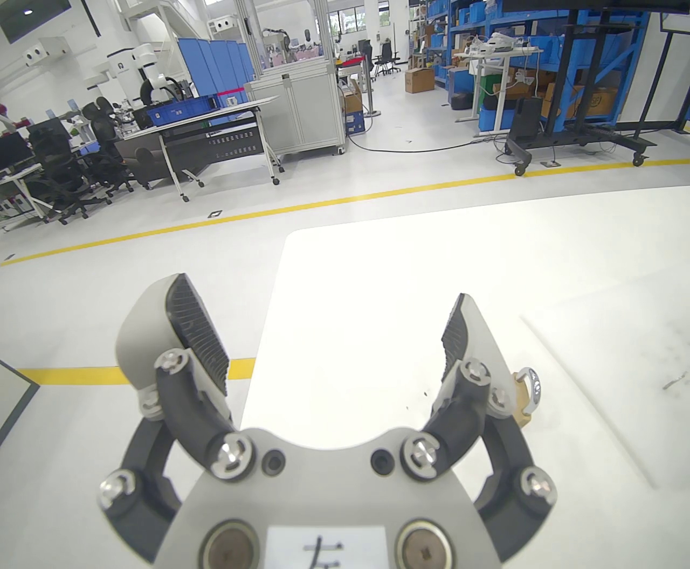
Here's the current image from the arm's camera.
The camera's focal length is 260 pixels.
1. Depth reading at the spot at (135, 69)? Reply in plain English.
274 cm, roughly.
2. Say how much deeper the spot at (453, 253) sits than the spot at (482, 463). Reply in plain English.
Approximately 19 cm.
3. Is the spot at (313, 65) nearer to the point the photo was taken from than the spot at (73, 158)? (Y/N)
Y
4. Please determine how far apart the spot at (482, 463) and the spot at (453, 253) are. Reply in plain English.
About 30 cm, straight-line.
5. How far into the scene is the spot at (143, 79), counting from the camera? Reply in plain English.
Around 278 cm.
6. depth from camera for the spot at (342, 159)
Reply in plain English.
277 cm.
